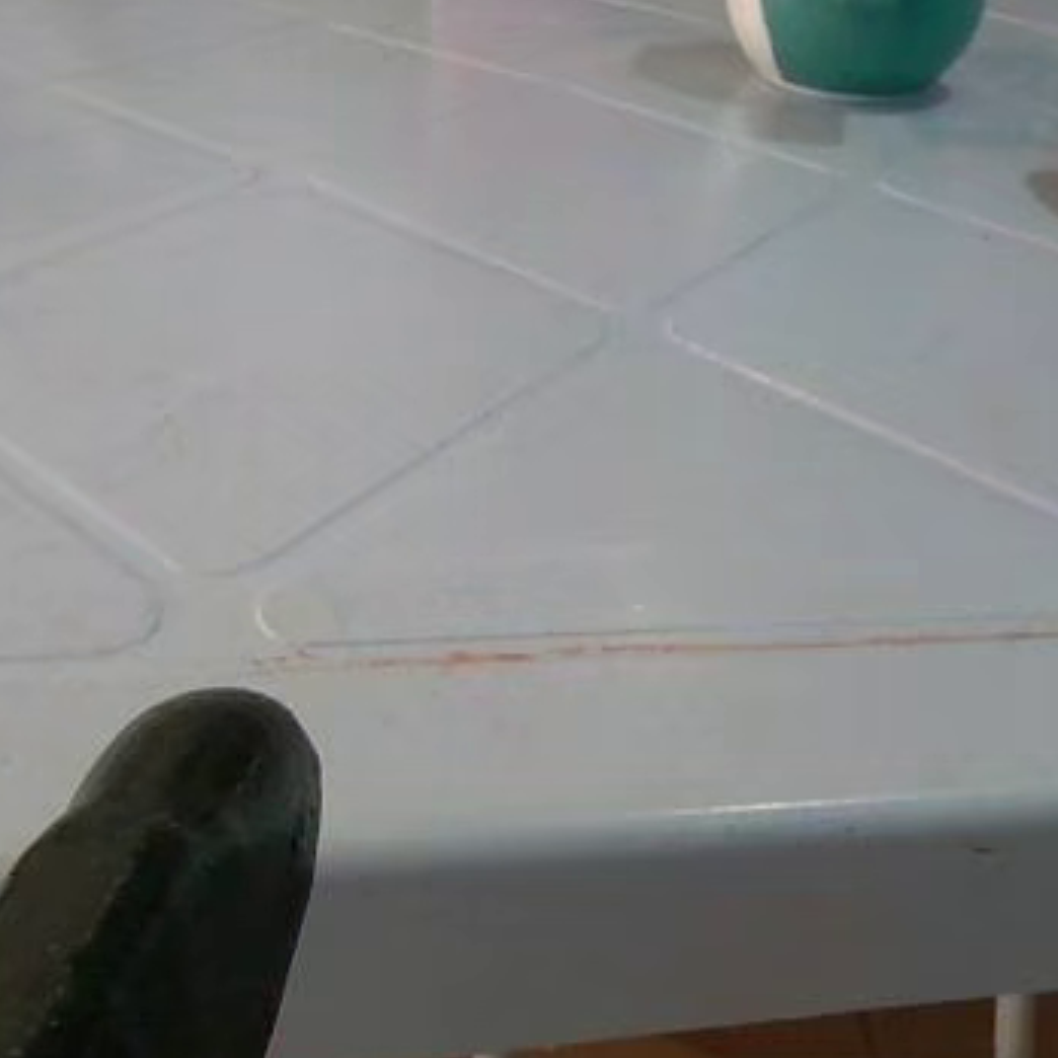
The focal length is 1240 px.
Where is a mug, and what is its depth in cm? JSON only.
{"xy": [825, 34], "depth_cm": 34.2}
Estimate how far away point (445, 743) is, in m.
0.141
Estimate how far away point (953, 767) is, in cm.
14.3
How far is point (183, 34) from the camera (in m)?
0.374
